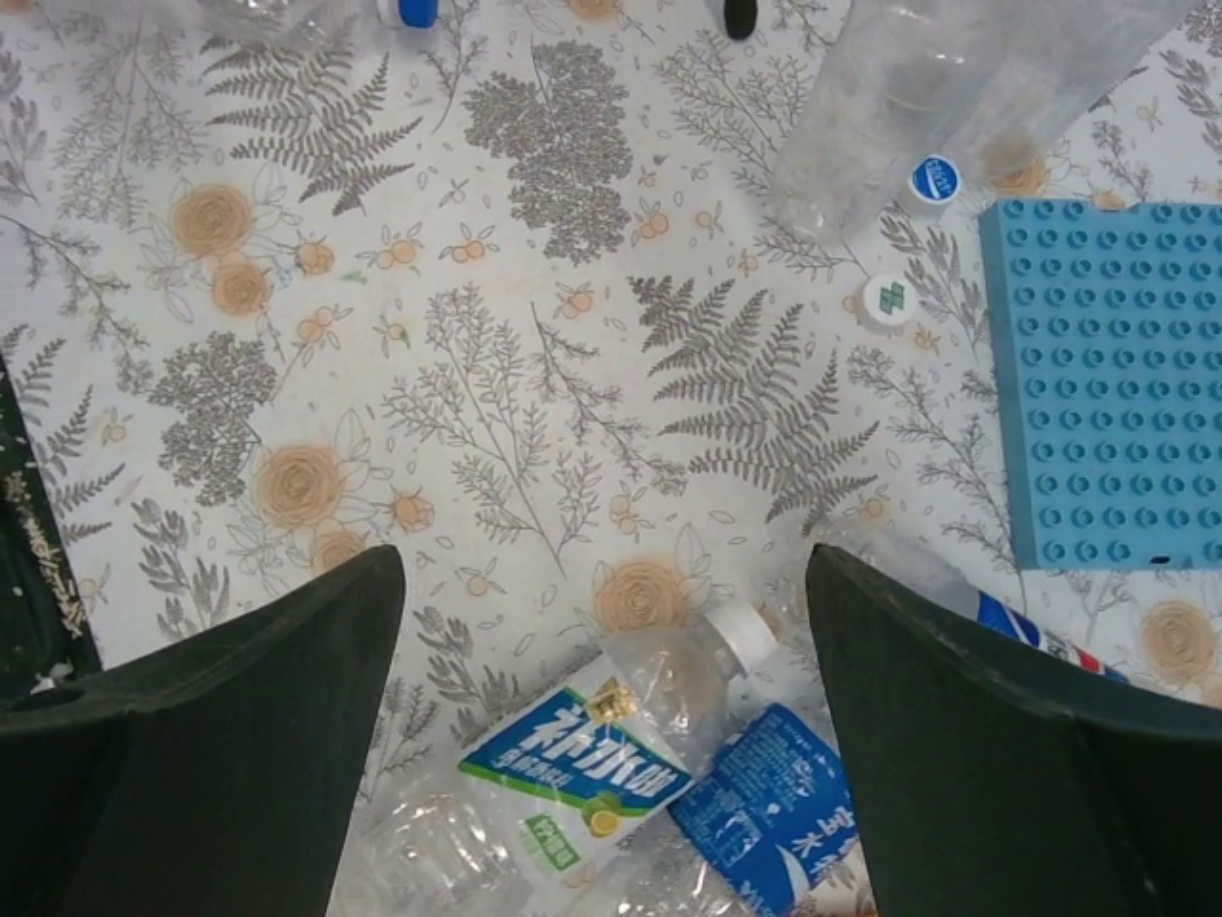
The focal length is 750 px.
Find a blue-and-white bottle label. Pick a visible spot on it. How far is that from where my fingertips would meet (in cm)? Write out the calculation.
Where the fingertips would meet: pixel (604, 563), depth ≈ 14.9 cm
Blue-and-white bottle label: pixel (770, 816), depth ≈ 28.0 cm
Ahead = object depth - fingertip depth = 28.0 - 14.9 = 13.1 cm
Right of the fingertips ≈ 6.1 cm
Down from the fingertips ≈ 11.2 cm
Straight-line distance = sqrt(ahead^2 + right^2 + down^2) = sqrt(13.1^2 + 6.1^2 + 11.2^2) = 18.3 cm
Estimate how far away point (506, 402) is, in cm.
36.9
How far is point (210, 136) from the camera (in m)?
0.387
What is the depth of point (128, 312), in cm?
36.7
